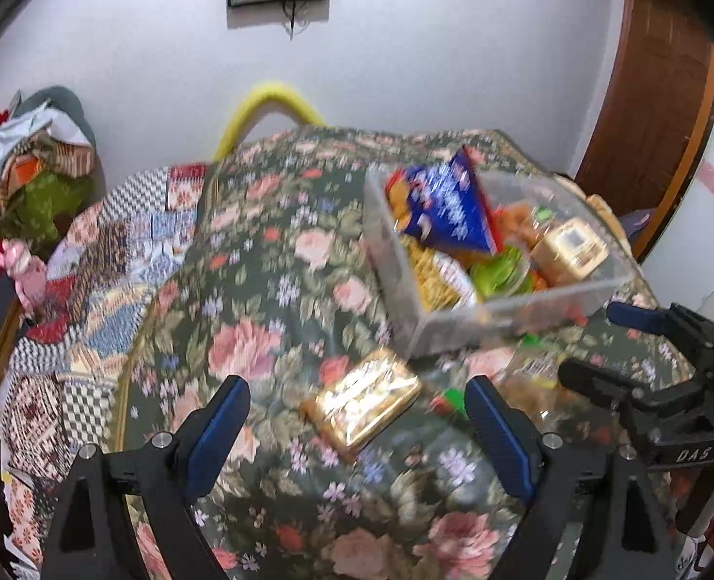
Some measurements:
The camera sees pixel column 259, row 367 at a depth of 8.7 inches.
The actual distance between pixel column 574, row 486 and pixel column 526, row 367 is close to 4.7 inches.
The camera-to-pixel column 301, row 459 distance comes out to 7.3 inches.
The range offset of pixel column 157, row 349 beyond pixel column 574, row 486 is 8.1 inches.
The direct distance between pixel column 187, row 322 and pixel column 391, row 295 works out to 7.9 inches.
